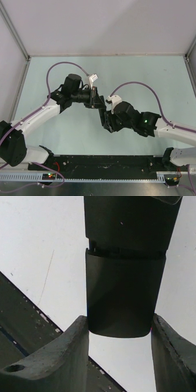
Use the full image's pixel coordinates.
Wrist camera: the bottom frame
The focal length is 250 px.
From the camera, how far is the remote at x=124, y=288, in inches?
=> About 4.9 in.
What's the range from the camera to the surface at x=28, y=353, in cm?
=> About 34.5 cm.
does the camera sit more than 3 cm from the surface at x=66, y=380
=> Yes.
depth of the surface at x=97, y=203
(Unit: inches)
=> About 3.9 in.
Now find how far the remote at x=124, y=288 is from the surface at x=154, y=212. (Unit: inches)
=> About 1.6 in.
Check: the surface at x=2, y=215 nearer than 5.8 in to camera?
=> No.
